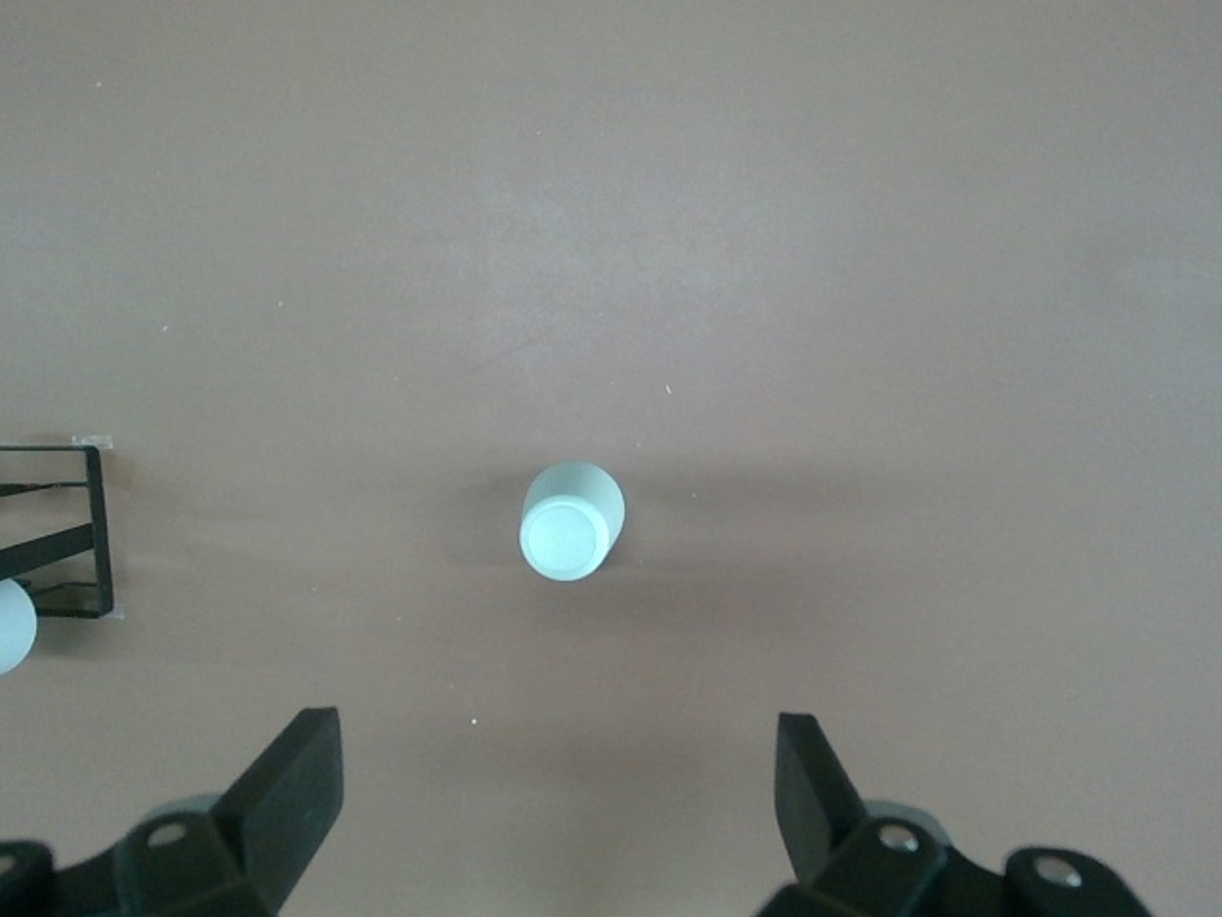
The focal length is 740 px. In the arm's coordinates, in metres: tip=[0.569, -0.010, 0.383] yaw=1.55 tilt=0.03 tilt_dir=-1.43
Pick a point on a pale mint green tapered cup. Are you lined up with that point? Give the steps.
Pale mint green tapered cup: at (569, 522)
Where the gripper would land: (611, 481)
Gap right in the picture ~ -0.025 m
Gap up in the picture ~ -0.015 m
Picture right, in the arm's axes = (cos(yaw), sin(yaw)) = (cos(1.55), sin(1.55)) = (0.021, 1.000)
Picture up, in the arm's axes = (-sin(yaw), cos(yaw)) = (-1.000, 0.021)
Move = gap right * picture right + gap up * picture up = -0.025 * (0.021, 1.000) + (-0.015) * (-1.000, 0.021) = (0.014, -0.025) m
Goal = tip + move = (0.569, -0.010) + (0.014, -0.025) = (0.583, -0.035) m
Distance to move = sqrt(0.014**2 + (-0.025)**2) = 0.029 m
Lined up (within 0.02 m)? 0.029 >= 0.02, so no
